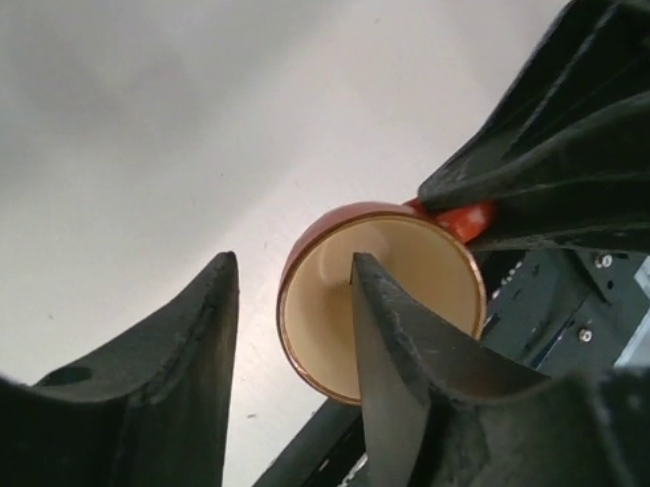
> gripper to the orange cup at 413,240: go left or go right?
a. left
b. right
b
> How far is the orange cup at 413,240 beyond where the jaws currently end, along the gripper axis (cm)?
1.8 cm
